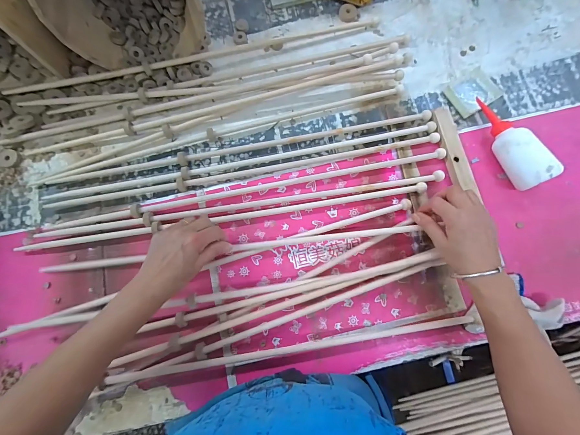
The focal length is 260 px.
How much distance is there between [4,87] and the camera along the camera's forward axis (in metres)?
0.469

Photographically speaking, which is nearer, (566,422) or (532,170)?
(566,422)

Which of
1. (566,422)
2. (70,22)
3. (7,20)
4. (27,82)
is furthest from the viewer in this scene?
(27,82)

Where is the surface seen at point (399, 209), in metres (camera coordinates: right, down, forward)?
(0.190, -0.013, 0.451)

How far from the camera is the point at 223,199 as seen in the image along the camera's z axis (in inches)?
18.39

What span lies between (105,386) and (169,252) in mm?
223

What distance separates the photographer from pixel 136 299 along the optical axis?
0.326m

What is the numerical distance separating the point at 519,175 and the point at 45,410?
0.700 metres

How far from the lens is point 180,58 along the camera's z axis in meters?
0.495

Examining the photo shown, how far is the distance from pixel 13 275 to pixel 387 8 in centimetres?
85.5

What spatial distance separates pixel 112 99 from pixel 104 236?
0.258 m

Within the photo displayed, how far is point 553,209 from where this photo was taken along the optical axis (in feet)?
1.480

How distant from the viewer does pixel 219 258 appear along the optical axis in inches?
17.45

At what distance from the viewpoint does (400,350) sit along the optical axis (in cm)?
41.5

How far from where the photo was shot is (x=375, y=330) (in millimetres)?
421

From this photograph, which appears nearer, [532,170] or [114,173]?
[532,170]

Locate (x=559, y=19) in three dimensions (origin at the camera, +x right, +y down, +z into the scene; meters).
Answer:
(0.529, -0.390, 0.510)

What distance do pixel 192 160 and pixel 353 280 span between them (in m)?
0.357

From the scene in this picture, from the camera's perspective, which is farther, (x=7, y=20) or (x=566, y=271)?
(x=566, y=271)

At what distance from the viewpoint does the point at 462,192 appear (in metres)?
0.378

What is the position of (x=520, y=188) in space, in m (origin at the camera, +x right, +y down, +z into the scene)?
(0.390, -0.049, 0.439)

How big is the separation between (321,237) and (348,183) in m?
0.110

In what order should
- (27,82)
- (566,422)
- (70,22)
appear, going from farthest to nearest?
(27,82), (70,22), (566,422)
